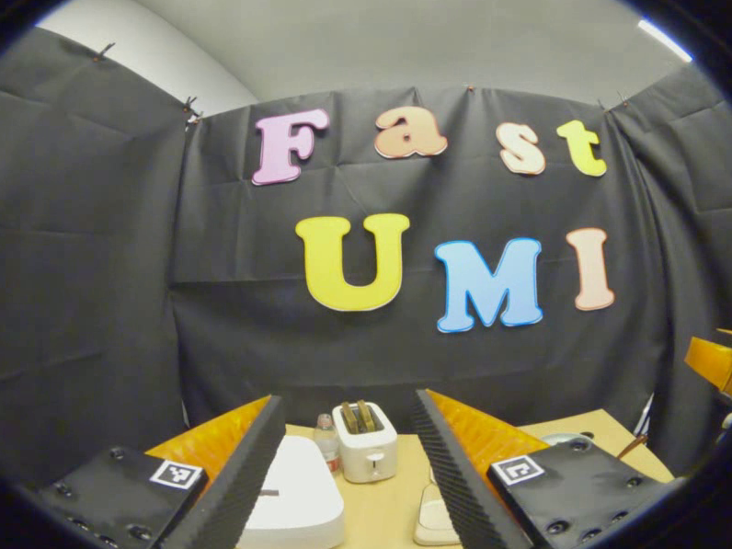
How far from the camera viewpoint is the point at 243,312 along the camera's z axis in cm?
93.4

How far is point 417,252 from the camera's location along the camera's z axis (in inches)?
35.43

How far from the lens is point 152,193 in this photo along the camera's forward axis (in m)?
0.864

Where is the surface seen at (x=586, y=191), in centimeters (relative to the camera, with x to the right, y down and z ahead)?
(81.5, -33.4, 81.0)

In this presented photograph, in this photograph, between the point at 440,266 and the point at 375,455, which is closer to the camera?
the point at 375,455

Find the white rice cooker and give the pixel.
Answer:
(298,496)

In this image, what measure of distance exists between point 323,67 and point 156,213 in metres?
2.265

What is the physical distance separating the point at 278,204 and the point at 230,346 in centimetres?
59.2

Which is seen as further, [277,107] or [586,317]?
[277,107]

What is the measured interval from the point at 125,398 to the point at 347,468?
753mm

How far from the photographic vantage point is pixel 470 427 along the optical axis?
0.106 metres

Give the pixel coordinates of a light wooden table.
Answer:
[390, 523]

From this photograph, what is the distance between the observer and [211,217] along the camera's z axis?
0.977m

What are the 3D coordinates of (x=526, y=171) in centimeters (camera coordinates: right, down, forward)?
(56.7, -40.0, 85.6)

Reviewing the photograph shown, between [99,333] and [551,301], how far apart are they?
1.435 metres

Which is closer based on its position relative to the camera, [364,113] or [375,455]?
[375,455]

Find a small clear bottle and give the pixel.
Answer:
(325,441)

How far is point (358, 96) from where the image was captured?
0.976 m

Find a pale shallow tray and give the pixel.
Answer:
(433, 523)

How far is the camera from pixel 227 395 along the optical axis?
91.8cm

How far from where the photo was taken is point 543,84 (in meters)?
1.730

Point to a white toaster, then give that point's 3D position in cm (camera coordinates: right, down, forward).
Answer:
[364,440], at (0.4, 42.9, 57.3)
